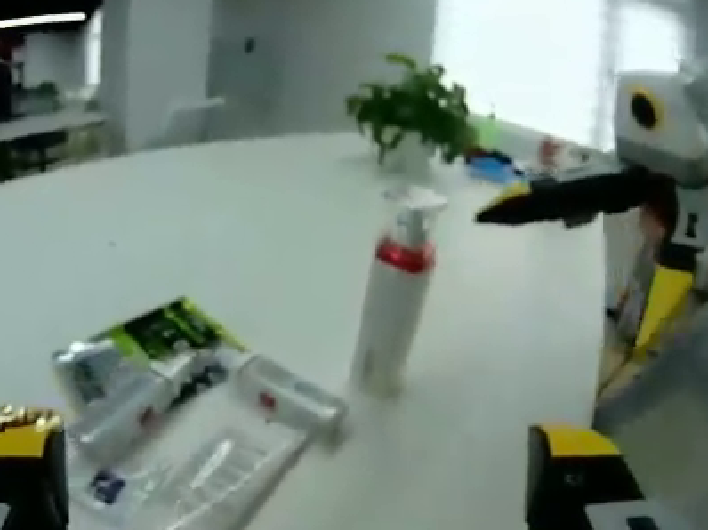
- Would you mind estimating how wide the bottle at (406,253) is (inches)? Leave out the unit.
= 1.6
